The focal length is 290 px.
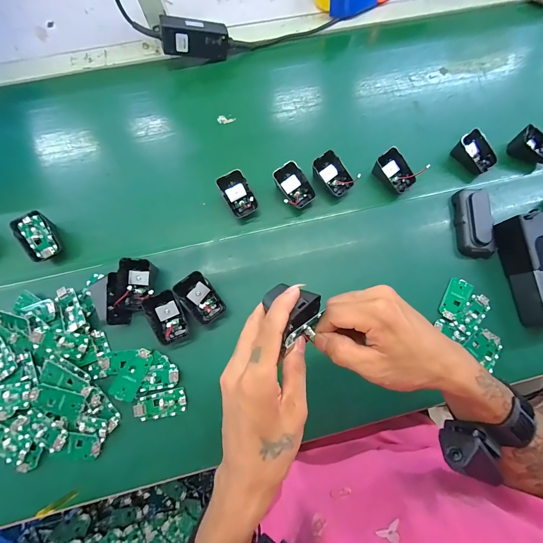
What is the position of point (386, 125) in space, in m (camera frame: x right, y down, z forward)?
(0.210, -0.264, 0.491)

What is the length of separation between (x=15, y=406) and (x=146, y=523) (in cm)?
46.3

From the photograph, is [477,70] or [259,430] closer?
[259,430]

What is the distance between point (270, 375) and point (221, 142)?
0.447 meters

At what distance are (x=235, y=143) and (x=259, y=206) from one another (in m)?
0.134

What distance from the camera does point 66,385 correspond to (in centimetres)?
38.9

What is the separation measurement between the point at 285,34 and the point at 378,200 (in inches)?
15.91

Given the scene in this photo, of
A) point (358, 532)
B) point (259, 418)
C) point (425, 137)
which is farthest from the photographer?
point (425, 137)

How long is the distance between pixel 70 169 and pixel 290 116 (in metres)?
0.392

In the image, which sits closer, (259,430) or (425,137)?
(259,430)

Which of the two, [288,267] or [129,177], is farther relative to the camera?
[129,177]

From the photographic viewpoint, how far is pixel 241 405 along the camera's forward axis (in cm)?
20.9

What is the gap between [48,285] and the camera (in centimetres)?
44.7

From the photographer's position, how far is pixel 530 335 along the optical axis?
0.397 meters

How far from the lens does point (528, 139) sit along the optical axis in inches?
17.63

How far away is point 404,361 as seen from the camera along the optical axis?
21.6cm

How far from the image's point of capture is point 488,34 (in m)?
0.636

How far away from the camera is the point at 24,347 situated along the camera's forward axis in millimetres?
412

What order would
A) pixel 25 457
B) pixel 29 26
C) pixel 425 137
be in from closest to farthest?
pixel 25 457 < pixel 425 137 < pixel 29 26

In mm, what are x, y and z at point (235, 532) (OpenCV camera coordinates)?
(-24, 183, 214)

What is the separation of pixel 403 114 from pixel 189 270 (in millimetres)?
468

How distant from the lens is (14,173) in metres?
0.705

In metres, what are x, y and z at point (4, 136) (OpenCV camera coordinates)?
(-0.571, -0.295, 0.652)
